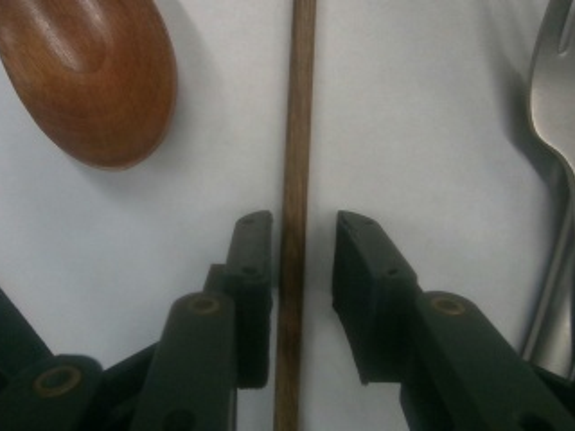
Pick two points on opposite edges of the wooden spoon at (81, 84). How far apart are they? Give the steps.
Actual size ≈ 3.9 cm
Edge pixels: (13, 84), (175, 84)
Size in the image = 175 - 13 = 162 px
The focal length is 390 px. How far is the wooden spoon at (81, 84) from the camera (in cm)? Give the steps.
Depth = focal length × actual size / size in the image = 390 × 3.9 / 162 = 9.4 cm
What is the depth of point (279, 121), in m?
0.11
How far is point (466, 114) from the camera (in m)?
0.11
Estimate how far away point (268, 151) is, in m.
0.11
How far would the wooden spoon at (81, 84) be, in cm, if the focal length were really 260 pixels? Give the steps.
Depth = focal length × actual size / size in the image = 260 × 3.9 / 162 = 6.3 cm
